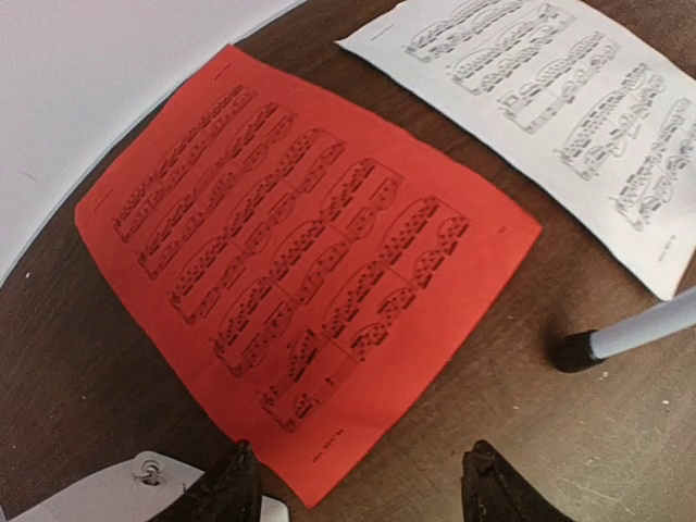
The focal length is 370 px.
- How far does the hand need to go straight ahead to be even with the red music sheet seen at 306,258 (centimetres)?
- 13 centimetres more.
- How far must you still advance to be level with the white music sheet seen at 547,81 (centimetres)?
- Around 19 centimetres forward.
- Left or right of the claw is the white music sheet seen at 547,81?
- right
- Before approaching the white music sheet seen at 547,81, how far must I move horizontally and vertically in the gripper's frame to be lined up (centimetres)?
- Go 13 centimetres right and 12 centimetres up.
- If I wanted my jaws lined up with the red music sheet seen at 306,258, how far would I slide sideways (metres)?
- Approximately 0.03 metres left.
